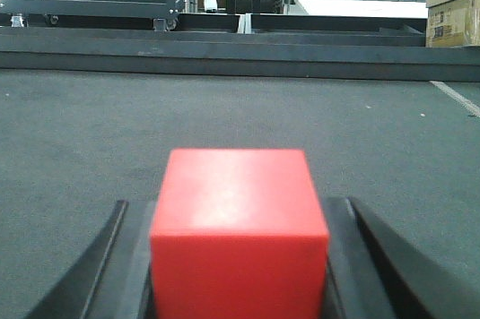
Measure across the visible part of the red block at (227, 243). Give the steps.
Real span ~ 3.3 cm
Endpoints: (151, 243), (327, 243)
Apparent span = 327 - 151 = 176 px
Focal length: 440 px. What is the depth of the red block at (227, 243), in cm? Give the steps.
Depth = focal length * real span / apparent span = 440 * 3.3 / 176 = 8.2 cm
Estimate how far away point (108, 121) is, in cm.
76.1
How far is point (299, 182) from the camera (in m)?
0.10
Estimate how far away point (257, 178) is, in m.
0.10
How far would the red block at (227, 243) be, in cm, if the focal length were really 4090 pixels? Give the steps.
Depth = focal length * real span / apparent span = 4090 * 3.3 / 176 = 76.7 cm
